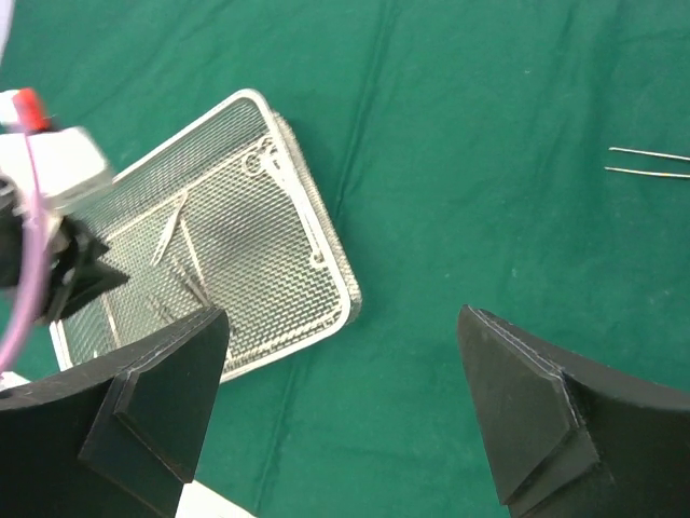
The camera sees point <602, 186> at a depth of 35.9 centimetres.
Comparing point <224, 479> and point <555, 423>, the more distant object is point <224, 479>.
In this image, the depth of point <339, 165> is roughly 44.3 centimetres.
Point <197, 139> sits 44.7 centimetres from the camera.
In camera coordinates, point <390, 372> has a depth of 41.4 centimetres.
